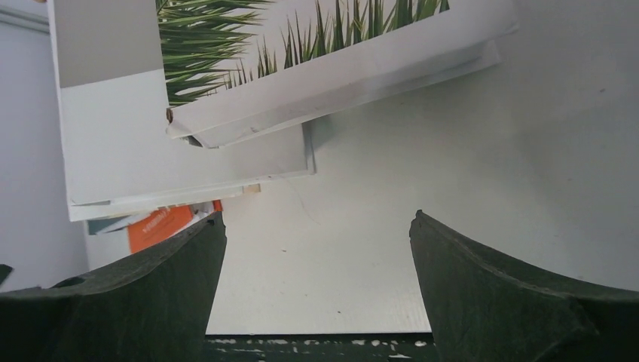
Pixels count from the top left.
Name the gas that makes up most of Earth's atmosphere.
nitrogen
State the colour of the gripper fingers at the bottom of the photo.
black
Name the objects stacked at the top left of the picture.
books
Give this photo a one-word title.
Reading
Okay, the palm-leaf book near [316, 53] versus the point near [144, 136]: which one's closer to the camera?
The palm-leaf book.
The surface at [35, 243] and the surface at [423, 59]: which one is nearer to the camera?
The surface at [423, 59].
